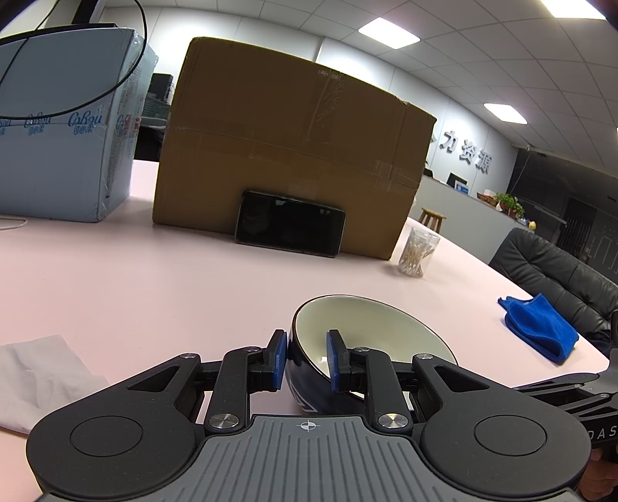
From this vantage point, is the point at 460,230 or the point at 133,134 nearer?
the point at 133,134

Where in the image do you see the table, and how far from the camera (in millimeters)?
(155, 286), 253 millimeters

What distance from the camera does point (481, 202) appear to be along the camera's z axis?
3.22 meters

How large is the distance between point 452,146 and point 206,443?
18.242ft

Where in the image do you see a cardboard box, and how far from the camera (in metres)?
(286, 155), 0.402 metres

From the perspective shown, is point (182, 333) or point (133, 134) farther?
point (133, 134)

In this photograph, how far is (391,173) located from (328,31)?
3.99 metres

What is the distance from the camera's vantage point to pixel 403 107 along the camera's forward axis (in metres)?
0.42

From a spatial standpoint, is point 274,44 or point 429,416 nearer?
point 429,416

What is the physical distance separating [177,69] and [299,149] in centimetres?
394.4

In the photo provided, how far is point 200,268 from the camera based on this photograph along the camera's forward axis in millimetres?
315

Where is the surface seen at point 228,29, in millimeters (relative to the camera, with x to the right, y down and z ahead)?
(-1109, -3274, 2845)

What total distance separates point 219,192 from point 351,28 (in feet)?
12.49

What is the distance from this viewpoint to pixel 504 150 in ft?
15.35

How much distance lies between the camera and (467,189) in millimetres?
3323

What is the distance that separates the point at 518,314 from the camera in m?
0.42

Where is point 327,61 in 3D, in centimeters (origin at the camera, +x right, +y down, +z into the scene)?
(26.3, -297.5, 339.5)

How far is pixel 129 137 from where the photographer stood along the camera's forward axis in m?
0.37

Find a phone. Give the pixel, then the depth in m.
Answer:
(290,223), 0.432 m

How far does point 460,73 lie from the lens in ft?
9.57
